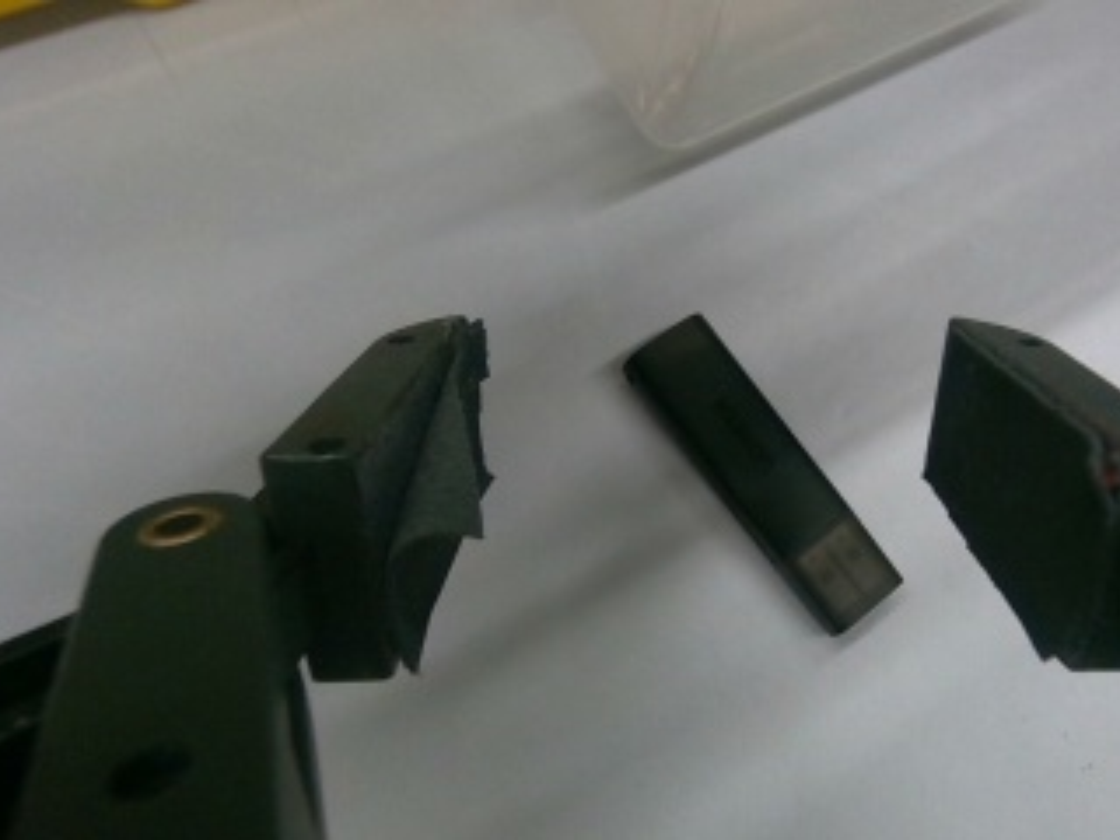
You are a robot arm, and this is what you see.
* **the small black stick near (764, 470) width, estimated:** 0.7 in
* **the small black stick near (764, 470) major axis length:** 2.4 in
